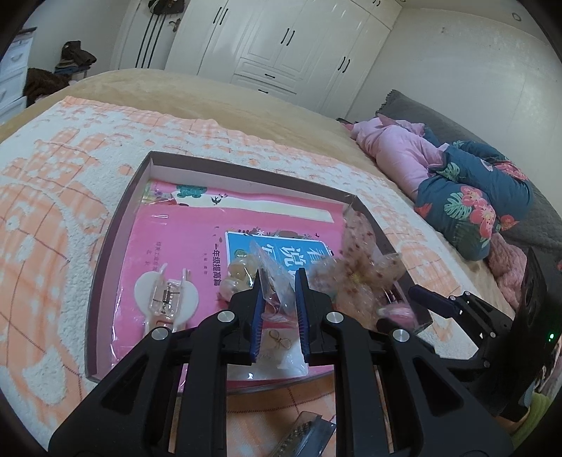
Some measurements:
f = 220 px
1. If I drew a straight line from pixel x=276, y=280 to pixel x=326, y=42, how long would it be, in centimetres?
286.2 cm
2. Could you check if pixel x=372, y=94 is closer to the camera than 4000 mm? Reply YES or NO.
YES
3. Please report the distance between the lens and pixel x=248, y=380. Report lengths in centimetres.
10.7 cm
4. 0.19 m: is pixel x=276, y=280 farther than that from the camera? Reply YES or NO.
NO
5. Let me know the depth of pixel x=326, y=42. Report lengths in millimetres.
1864 mm
